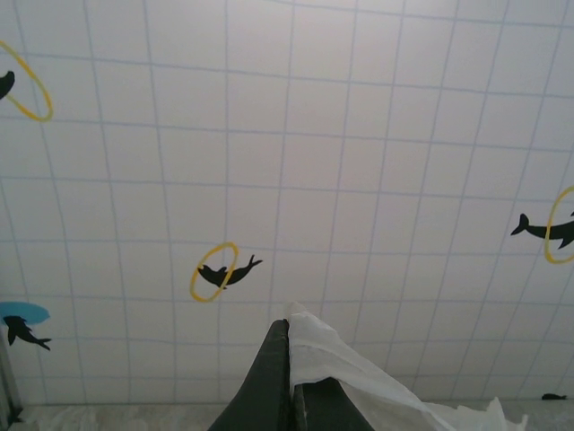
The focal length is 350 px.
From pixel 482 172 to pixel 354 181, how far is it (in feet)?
0.60

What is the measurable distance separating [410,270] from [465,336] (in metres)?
0.17

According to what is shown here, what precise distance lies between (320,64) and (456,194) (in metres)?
0.26

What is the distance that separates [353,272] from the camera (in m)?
0.53

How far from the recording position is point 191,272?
0.51 meters

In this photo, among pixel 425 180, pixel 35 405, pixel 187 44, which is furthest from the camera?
pixel 35 405

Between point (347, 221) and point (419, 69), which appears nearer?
point (419, 69)

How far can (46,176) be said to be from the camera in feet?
1.46

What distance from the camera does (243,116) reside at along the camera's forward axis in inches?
17.26

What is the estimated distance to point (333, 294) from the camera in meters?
0.54

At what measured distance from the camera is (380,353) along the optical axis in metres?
0.59

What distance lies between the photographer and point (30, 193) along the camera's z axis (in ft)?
1.48

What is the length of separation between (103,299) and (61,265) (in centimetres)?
7.5

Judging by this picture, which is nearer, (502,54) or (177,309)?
(502,54)

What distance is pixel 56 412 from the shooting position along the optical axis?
0.54 metres

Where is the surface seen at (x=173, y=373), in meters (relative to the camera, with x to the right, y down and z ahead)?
(-0.184, 0.256, 0.571)

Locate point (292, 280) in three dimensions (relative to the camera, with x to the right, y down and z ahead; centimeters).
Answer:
(1.0, 9.5, 52.7)

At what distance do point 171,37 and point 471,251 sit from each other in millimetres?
505

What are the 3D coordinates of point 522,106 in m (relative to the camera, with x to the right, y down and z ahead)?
(0.314, -0.147, 0.461)

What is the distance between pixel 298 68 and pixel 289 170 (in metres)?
0.12

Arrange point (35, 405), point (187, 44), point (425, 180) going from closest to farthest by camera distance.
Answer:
1. point (187, 44)
2. point (425, 180)
3. point (35, 405)

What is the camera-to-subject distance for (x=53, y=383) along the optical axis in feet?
1.83

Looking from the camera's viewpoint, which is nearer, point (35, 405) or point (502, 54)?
point (502, 54)
